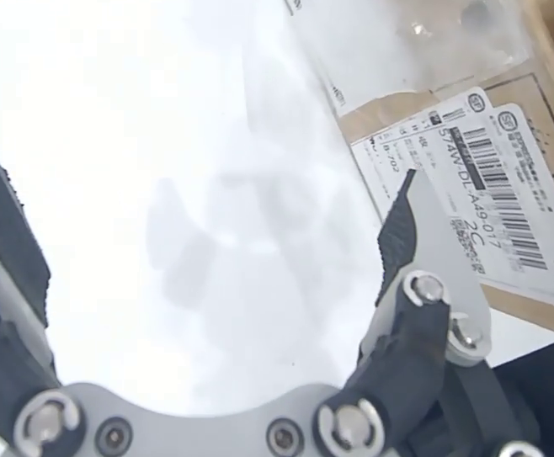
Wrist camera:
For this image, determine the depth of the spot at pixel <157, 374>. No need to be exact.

Looking through the camera, the spot at pixel <157, 374> is about 26 cm away.

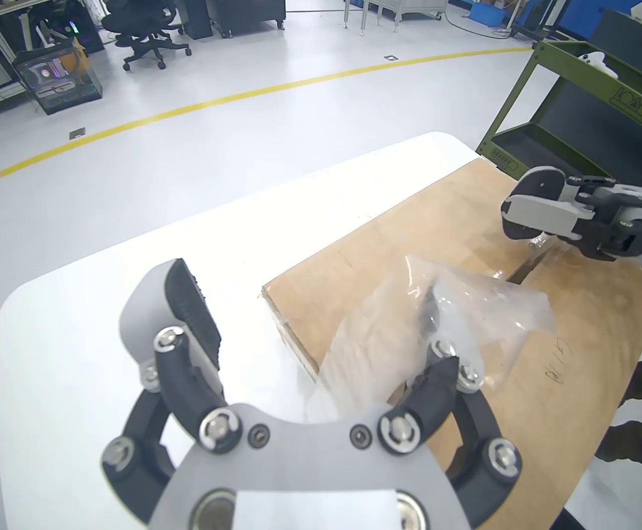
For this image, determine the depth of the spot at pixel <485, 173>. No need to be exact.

Looking through the camera, the spot at pixel <485, 173> is about 27 cm away.

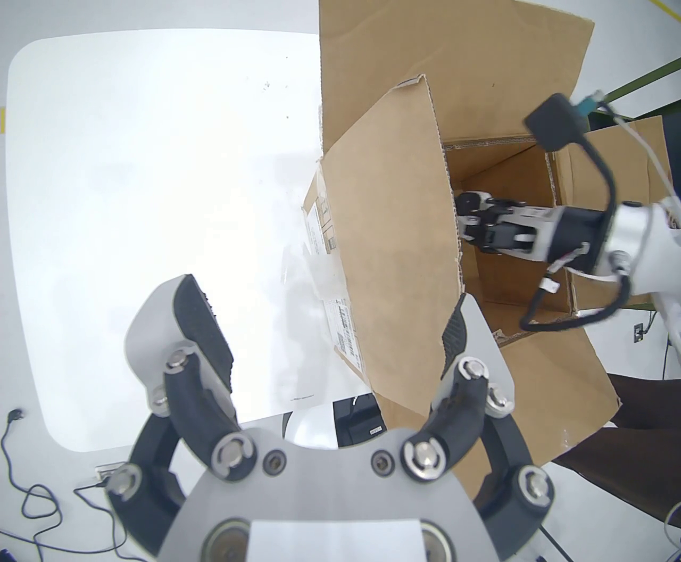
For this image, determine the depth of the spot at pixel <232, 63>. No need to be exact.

Looking through the camera, the spot at pixel <232, 63> is about 37 cm away.

